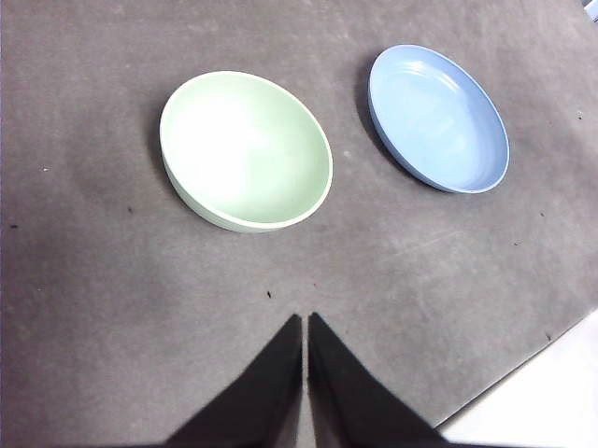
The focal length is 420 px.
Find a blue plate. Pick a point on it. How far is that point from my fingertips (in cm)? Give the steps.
Where the fingertips would meet: at (309, 326), depth ~ 12.3 cm
Blue plate: at (439, 123), depth ~ 52.0 cm
Forward = object depth - fingertip depth = 52.0 - 12.3 = 39.7 cm
Right of the fingertips ~ 16.2 cm
Down from the fingertips ~ -15.3 cm
Total distance = sqrt(forward**2 + right**2 + down**2) = sqrt(39.7**2 + 16.2**2 + (-15.3)**2) = 45.5 cm
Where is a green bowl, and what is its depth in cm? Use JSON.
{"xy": [248, 158], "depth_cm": 37.5}
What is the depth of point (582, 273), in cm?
53.3
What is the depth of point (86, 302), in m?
0.283
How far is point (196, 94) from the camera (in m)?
0.329
